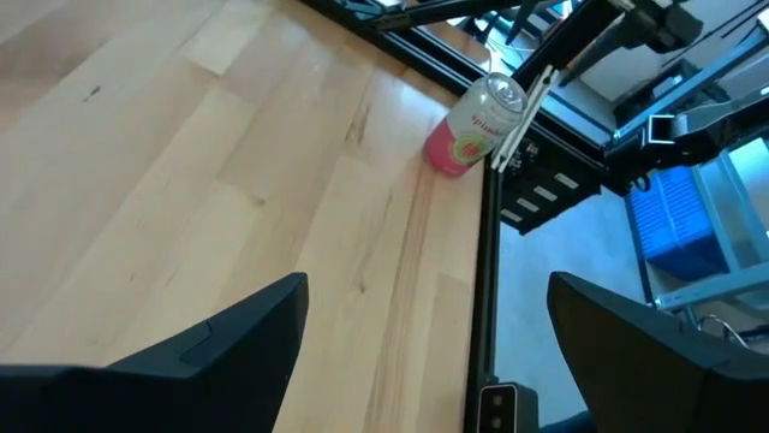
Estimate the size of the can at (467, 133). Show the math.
Actual span ≈ 13.0 cm
Edge pixels: (436, 168), (516, 82)
Span in pixels = √((516 - 436)² + (168 - 82)²) = 117 px
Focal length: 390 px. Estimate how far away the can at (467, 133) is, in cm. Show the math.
Depth = focal length × actual span / span in pixels = 390 × 13.0 / 117 = 43.3 cm
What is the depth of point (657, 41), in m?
0.355
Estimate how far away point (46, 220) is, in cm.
27.0
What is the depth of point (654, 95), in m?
2.809
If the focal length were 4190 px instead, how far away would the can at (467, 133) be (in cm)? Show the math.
Depth = focal length × actual span / span in pixels = 4190 × 13.0 / 117 = 465.6 cm
